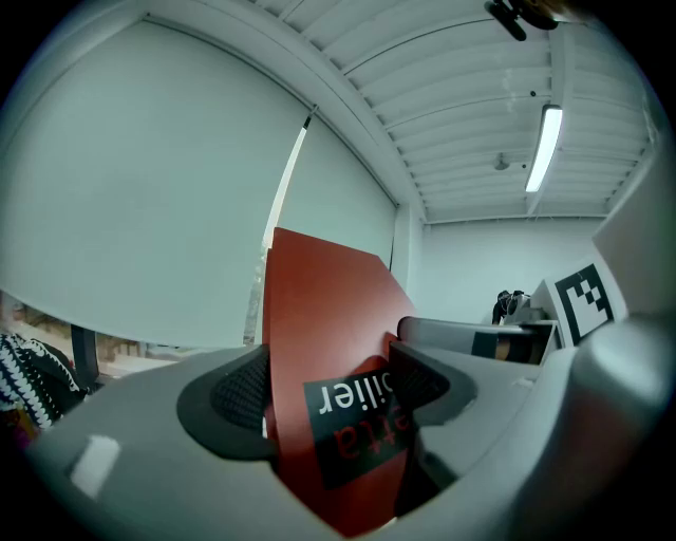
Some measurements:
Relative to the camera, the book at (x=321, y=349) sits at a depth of 0.086 m.
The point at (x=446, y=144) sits 1.364 m from the camera.
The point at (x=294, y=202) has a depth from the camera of 0.938 m.
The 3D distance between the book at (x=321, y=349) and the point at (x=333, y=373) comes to 0.015 m.
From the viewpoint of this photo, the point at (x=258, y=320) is 0.753 m away.
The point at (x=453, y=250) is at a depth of 2.604 m.
